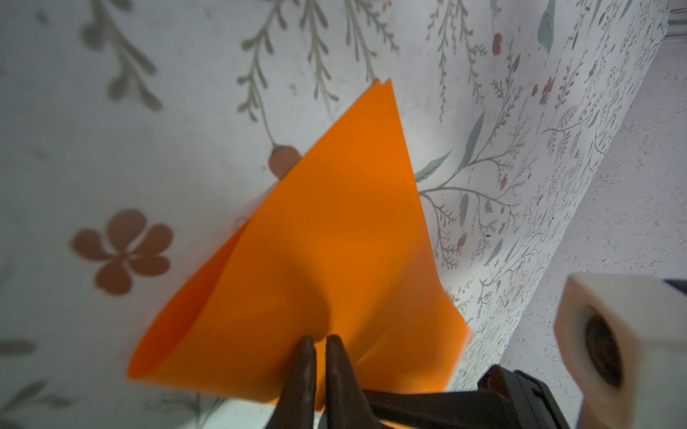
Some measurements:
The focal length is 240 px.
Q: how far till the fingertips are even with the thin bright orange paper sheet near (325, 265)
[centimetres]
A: It's 0.7 cm.
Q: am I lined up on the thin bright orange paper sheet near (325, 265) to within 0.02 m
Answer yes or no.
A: No
